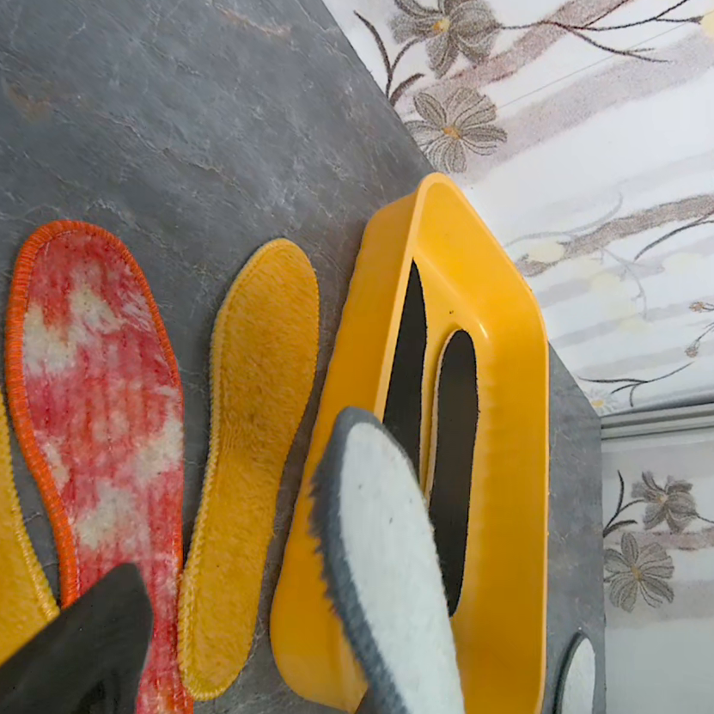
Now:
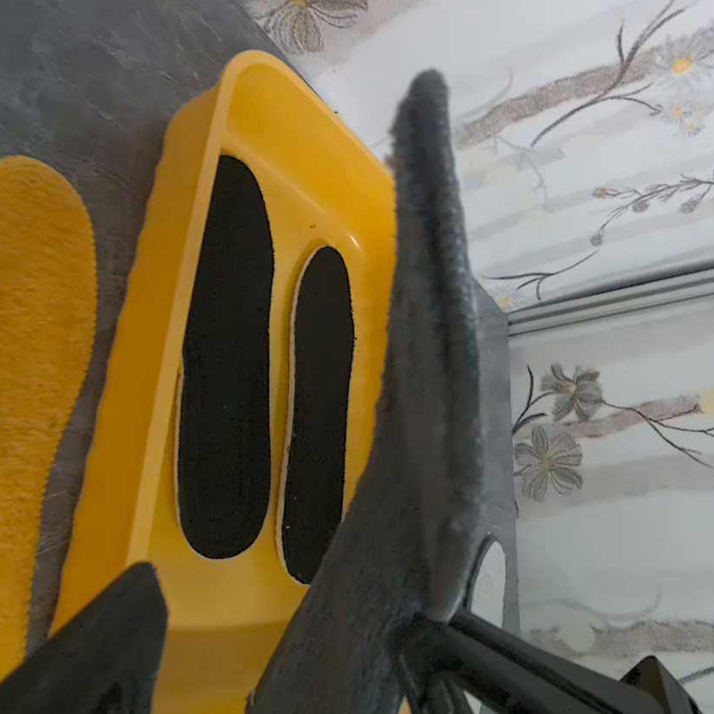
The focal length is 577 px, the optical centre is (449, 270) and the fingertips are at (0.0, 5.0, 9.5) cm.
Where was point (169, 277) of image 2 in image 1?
[379, 334]
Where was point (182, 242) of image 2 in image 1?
[390, 309]
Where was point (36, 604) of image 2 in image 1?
[267, 567]
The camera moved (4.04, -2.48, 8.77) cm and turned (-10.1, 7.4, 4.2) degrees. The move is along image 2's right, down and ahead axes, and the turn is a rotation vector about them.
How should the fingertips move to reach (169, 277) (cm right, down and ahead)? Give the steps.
Match in image 1: (379, 334)
Lens distortion: small
Corrected for the turn = (379, 334) rotated by (10.1, -7.4, -4.2) degrees = (303, 240)
Parallax in x = 303 - 169 = 134 px
Pixels from centre = 303 - 449 = -146 px
Depth = (focal length * move right - pixels from centre * move ahead) / parallax = (577 * 4.04 - (-146) * 8.77) / 134 = (2331.08 - (-1280.42)) / 134 = 3611.5 / 134 = 27.0 cm
Right of the camera = (x - centre x) * depth / focal length = (169 - 449) * 27.0 / 577 = -13.1 cm
Down from the camera = (y - centre y) * depth / focal length = (277 - 270) * 27.0 / 577 = 0.3 cm
From the fingertips = (right, down, depth) - fingertips = (-13.1, 0.3, 27.0) - (0.0, 5.0, 9.5) = (-13.1, -4.7, 17.5) cm
Between the fingers? no
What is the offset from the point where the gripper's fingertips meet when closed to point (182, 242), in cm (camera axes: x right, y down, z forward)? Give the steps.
Match in image 1: (390, 309)
Lens distortion: small
Corrected for the turn = (390, 309) rotated by (10.1, -7.4, -4.2) degrees = (312, 214)
Parallax in x = 312 - 182 = 130 px
Pixels from centre = 312 - 449 = -137 px
Depth = (focal length * move right - pixels from centre * move ahead) / parallax = (577 * 4.04 - (-137) * 8.77) / 130 = (2331.08 - (-1201.49)) / 130 = 3532.57 / 130 = 27.2 cm
Right of the camera = (x - centre x) * depth / focal length = (182 - 449) * 27.2 / 577 = -12.6 cm
Down from the camera = (y - centre y) * depth / focal length = (242 - 270) * 27.2 / 577 = -1.3 cm
From the fingertips = (right, down, depth) - fingertips = (-12.6, -1.3, 27.2) - (0.0, 5.0, 9.5) = (-12.6, -6.3, 17.7) cm
Between the fingers? no
